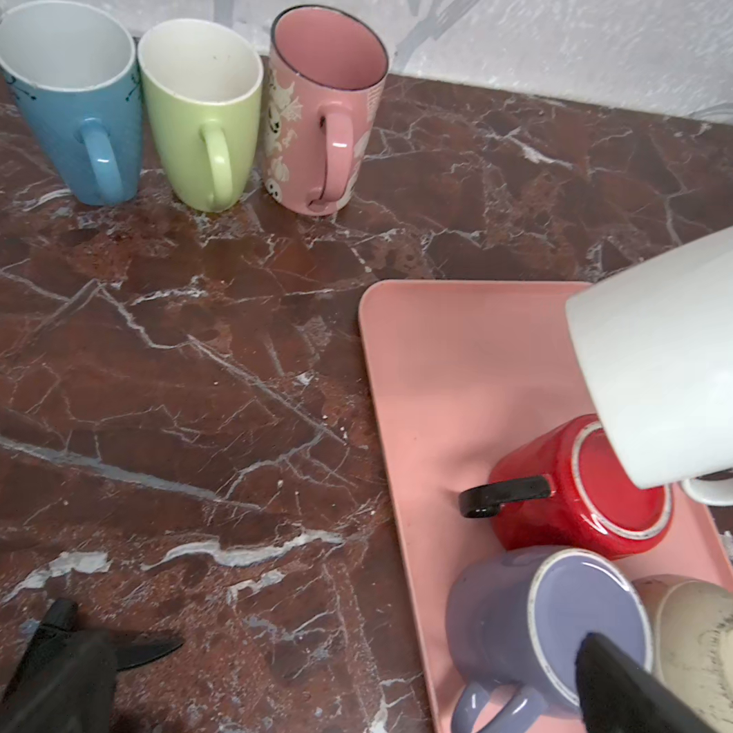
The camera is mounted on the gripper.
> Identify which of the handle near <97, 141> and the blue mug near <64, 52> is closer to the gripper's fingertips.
handle
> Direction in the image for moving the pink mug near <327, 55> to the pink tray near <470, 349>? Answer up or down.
down
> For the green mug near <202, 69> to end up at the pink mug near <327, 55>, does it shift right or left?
right
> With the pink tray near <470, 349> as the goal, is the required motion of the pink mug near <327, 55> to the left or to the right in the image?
right
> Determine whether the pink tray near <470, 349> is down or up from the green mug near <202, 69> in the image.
down
